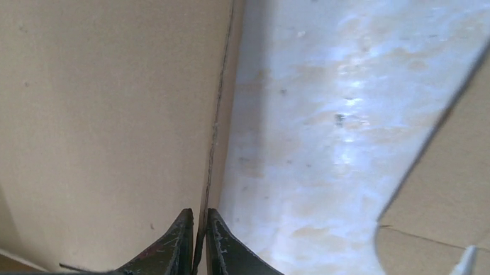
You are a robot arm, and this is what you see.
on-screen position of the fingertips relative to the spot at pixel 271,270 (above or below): above
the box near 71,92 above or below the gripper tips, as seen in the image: above
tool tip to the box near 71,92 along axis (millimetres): 62
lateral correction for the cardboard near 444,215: right
